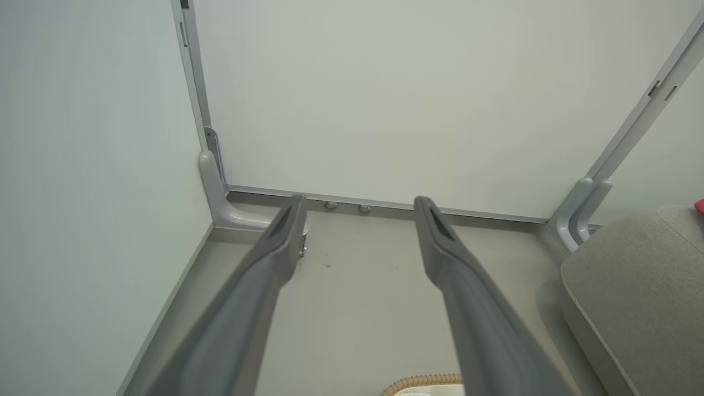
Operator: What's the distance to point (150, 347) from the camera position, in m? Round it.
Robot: 0.46 m
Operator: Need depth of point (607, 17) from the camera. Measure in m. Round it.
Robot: 0.48 m
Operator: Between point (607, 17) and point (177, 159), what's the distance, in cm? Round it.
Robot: 83 cm
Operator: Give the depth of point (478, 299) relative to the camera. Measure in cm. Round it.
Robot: 7 cm
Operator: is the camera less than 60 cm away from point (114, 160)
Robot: yep
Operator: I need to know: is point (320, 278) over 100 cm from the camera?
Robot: nope
